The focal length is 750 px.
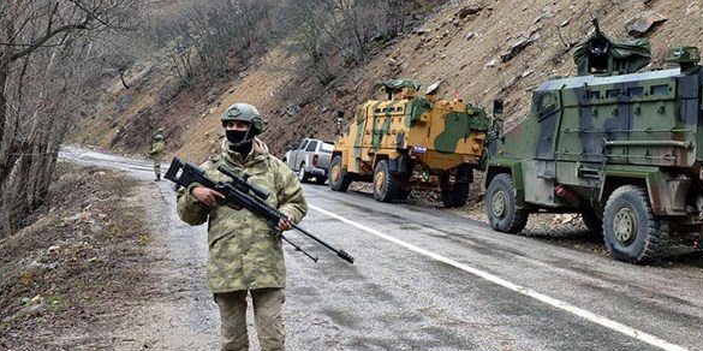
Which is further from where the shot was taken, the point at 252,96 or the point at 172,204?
the point at 252,96

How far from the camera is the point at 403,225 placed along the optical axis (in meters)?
13.2

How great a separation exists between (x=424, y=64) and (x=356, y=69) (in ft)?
19.0

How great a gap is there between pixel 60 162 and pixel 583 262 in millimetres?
29076

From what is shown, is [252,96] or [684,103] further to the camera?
[252,96]

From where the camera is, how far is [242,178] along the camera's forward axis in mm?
4406

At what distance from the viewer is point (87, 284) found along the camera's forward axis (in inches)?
340

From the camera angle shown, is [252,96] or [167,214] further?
[252,96]

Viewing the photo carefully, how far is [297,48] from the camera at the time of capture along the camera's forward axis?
41795mm

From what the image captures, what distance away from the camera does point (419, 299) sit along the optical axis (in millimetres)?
7215

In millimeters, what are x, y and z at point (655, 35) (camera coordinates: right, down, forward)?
(7329, -3374, 17974)

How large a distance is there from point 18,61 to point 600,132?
11.2m

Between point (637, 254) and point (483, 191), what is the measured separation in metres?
8.98

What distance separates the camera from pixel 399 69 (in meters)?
31.8

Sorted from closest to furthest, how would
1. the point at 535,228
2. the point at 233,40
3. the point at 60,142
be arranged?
the point at 535,228 → the point at 60,142 → the point at 233,40

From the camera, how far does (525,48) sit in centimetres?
2398

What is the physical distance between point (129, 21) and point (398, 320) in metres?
9.02

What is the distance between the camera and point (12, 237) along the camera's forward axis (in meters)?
18.3

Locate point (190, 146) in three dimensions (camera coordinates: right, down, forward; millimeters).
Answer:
(-9892, -1810, 46041)

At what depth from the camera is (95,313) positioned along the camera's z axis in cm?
716

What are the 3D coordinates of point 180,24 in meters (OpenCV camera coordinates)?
(-12.74, -11.26, 55.87)

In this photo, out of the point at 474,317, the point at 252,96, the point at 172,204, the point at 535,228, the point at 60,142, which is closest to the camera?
the point at 474,317

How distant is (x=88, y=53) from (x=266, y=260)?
16595mm
